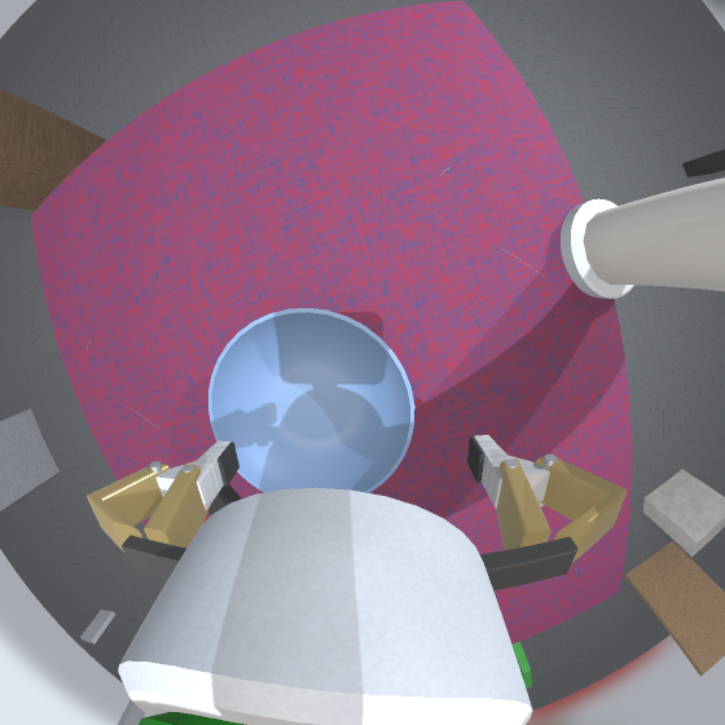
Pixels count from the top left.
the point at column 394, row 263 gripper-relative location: right: 27 millimeters / up: 81 millimeters / forward: 146 millimeters
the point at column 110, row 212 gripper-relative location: left: 249 millimeters / up: 153 millimeters / forward: 150 millimeters
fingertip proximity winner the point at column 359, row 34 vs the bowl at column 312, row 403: the bowl
